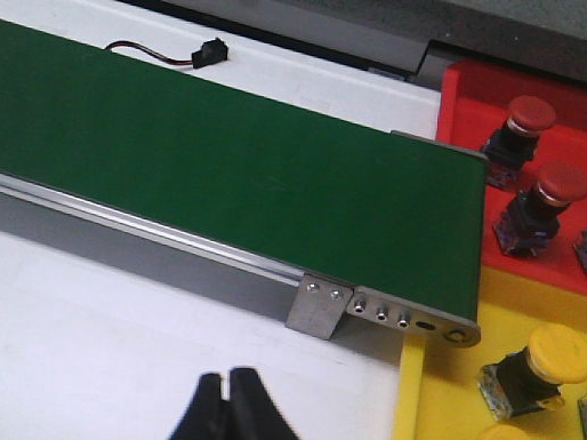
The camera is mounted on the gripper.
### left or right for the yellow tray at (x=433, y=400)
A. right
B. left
A

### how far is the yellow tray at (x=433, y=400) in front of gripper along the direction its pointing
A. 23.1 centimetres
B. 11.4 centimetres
A

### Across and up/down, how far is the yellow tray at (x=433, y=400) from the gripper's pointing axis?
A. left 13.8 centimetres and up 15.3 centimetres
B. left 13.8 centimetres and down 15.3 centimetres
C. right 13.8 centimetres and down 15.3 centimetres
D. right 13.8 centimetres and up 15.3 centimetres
C

